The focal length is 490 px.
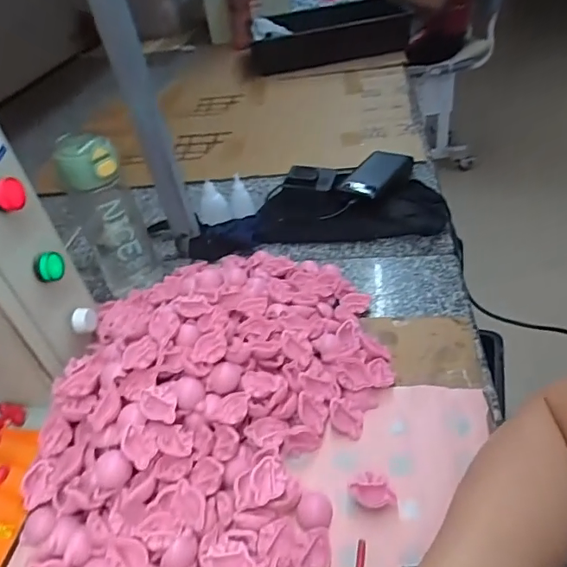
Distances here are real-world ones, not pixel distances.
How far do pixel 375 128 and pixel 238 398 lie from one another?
64.1 cm

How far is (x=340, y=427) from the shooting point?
1.416 feet

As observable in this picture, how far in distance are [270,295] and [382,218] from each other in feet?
0.776

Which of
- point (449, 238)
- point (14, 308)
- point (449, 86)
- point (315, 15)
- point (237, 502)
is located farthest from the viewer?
point (449, 86)

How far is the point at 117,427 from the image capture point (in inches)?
15.97

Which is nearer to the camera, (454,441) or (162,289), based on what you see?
(454,441)

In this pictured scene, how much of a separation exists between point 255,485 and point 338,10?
38.81 inches

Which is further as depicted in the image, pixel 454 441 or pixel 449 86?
pixel 449 86

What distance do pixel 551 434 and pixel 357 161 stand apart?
0.609 metres

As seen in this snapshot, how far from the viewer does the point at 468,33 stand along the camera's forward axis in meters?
1.502

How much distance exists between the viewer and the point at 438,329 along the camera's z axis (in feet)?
1.691

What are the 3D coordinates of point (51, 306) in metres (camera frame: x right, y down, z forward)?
(-0.223, 0.022, 0.469)

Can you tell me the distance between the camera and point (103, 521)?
1.224 ft

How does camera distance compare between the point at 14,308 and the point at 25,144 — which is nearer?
the point at 14,308

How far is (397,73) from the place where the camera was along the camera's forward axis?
1.038 meters

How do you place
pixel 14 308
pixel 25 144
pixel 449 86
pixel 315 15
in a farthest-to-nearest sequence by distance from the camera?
pixel 449 86 → pixel 25 144 → pixel 315 15 → pixel 14 308

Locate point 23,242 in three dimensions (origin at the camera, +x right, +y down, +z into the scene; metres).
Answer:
(-0.231, -0.037, 0.434)

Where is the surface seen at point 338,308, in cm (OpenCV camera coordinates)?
(6.1, 2.7, 54.0)

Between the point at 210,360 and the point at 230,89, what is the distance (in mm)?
827

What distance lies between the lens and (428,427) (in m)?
0.429

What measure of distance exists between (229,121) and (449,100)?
37.45 inches

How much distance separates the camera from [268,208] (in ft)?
2.346

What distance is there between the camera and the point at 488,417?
428mm
